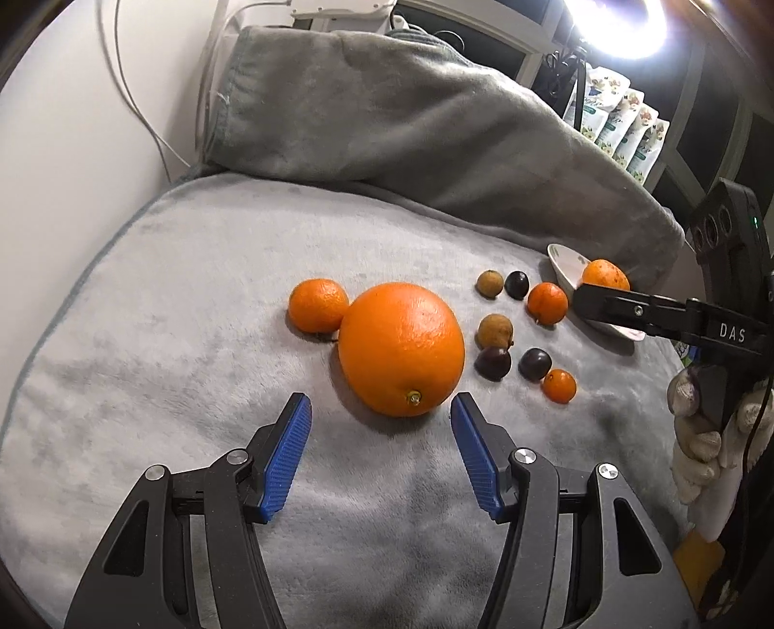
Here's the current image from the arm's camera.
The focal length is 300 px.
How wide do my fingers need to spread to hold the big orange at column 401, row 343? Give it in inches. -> 2 in
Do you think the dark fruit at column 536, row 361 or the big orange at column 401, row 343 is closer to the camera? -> The big orange
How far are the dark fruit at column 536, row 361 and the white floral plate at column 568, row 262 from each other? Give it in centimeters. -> 25 cm
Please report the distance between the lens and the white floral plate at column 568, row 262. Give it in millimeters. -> 358 mm
